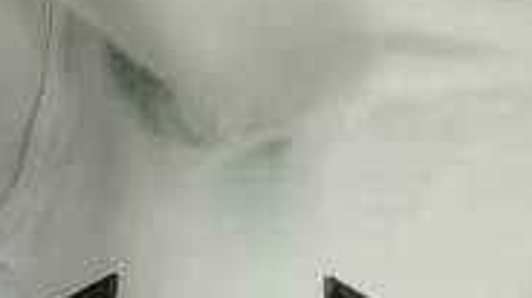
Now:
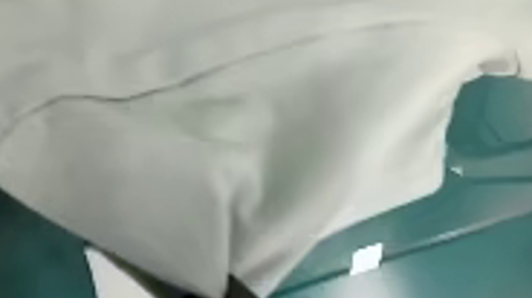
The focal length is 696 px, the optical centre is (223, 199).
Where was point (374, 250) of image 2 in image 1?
out of view
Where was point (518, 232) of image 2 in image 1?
out of view
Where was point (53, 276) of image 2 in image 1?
out of view
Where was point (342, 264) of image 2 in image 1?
out of view
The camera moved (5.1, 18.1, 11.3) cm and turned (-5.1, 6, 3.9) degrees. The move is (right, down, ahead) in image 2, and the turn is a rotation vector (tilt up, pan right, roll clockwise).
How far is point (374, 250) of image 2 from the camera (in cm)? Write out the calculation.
In image 1: out of view, so can't triangulate
Depth ≈ 37.2 cm
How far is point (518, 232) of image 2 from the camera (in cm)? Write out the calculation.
In image 1: out of view, so can't triangulate
Depth ≈ 42.4 cm
